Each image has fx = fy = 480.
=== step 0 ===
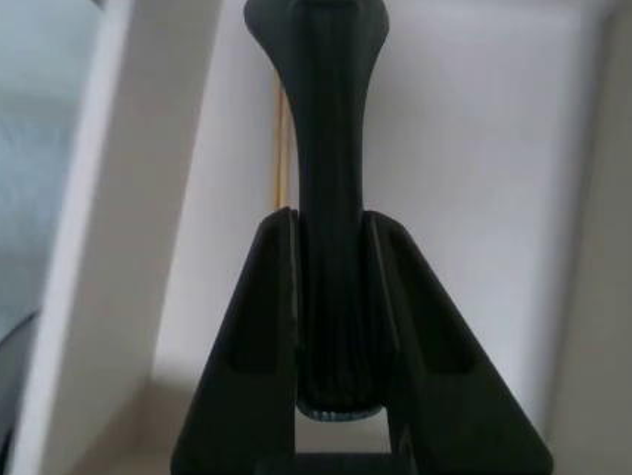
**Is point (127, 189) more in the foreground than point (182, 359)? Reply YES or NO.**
YES

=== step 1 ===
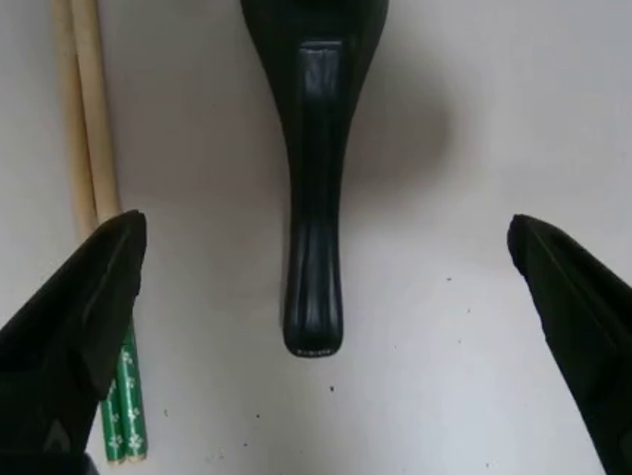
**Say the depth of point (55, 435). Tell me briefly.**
It's roughly 7.5 centimeters from the lens.

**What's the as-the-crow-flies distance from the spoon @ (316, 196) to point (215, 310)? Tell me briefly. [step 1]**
Just about 6.7 centimeters.

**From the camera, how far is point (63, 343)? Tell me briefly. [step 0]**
It's roughly 29.1 centimeters from the lens.

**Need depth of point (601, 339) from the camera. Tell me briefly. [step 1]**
It's about 8.7 centimeters away.

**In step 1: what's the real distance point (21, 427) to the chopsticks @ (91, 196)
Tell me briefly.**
About 12.9 centimeters apart.

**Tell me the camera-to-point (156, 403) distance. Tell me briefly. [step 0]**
Roughly 42.1 centimeters from the viewpoint.

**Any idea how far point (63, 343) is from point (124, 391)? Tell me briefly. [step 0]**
They're about 10.4 centimeters apart.

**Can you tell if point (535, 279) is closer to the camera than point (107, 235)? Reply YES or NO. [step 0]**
NO

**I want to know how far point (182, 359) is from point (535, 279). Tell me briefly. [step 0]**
The distance is about 31.1 centimeters.

